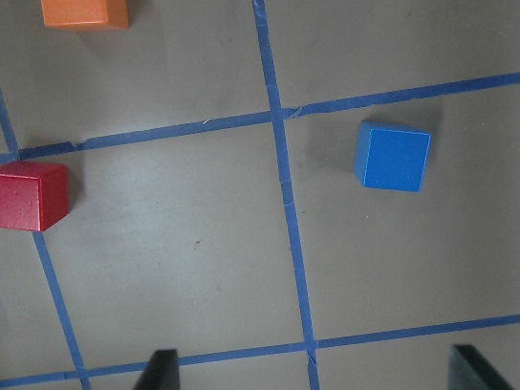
- Hit the blue block near 392,151 sideways toward the nearest side edge of the frame. Which way is that, right or left?
A) right B) left
- A) right
- Would the blue block near 392,151 appear on the left or right if this photo were shown mirrored?
A) left B) right
- A) left
- After turning this image 90 degrees to the left, is the red block near 26,192 in the top or bottom half?
A) top B) bottom
- B) bottom
